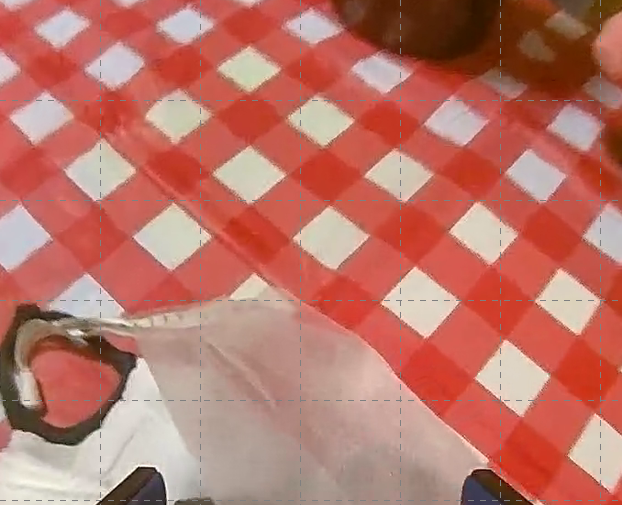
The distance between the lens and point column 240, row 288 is 30.4 cm.
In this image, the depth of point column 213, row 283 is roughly 30.4 cm.
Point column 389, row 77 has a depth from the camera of 39.6 cm.
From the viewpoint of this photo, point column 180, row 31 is 39.5 cm away.
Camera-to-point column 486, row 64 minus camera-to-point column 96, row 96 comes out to 5.7 cm.
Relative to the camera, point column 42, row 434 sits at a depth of 25.2 cm.
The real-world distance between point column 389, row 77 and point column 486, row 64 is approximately 6.9 cm.
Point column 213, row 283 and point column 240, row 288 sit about 1.3 cm from each other.
